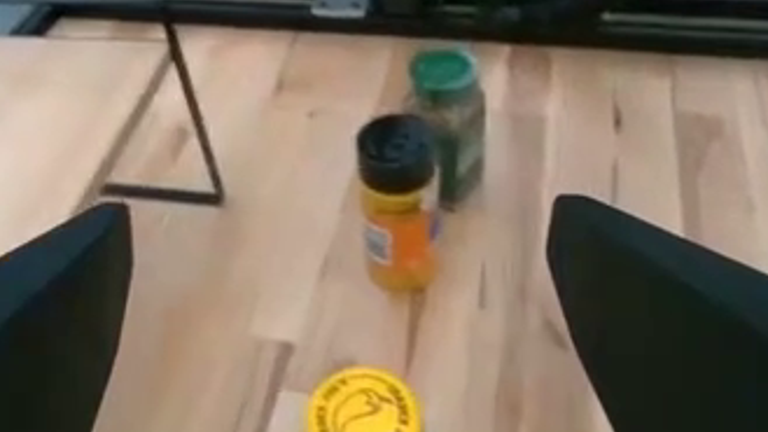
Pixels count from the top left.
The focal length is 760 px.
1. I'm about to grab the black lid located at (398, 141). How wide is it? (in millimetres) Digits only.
42
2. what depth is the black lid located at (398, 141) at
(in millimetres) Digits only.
424
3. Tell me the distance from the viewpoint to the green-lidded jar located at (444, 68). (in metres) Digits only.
0.474
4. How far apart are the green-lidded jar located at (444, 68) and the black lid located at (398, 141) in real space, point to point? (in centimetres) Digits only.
7.6
